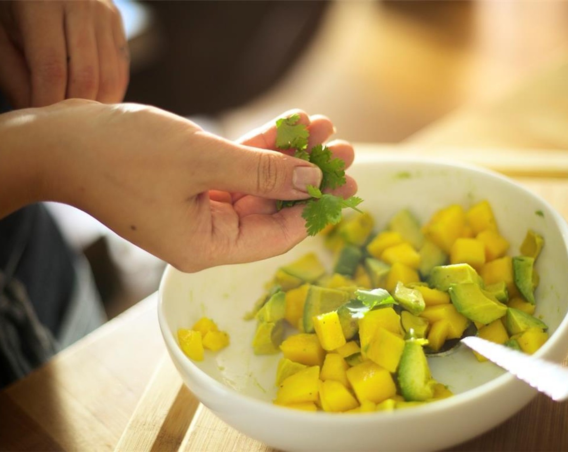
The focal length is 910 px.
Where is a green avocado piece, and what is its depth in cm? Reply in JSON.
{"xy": [475, 303], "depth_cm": 45.2}
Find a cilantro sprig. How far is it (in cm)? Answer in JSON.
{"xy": [330, 176], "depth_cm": 47.2}
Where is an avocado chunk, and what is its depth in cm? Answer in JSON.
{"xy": [414, 373], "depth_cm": 42.0}
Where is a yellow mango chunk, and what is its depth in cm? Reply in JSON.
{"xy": [371, 382], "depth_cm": 42.3}
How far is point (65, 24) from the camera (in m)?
0.52
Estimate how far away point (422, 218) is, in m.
0.55
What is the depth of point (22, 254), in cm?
59.5
